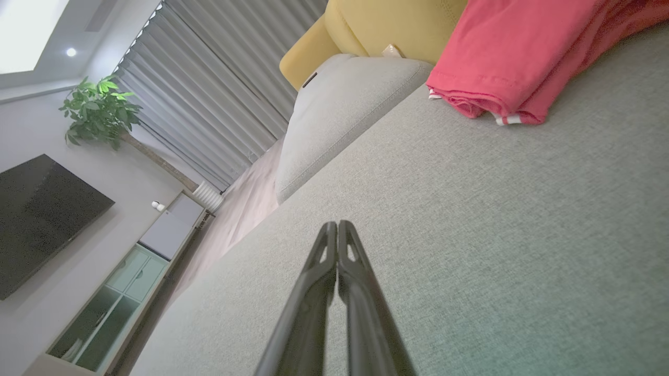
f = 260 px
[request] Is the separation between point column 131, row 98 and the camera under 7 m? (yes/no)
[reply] yes
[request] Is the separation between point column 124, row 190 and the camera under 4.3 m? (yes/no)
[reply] yes
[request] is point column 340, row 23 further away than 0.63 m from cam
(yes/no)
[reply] yes
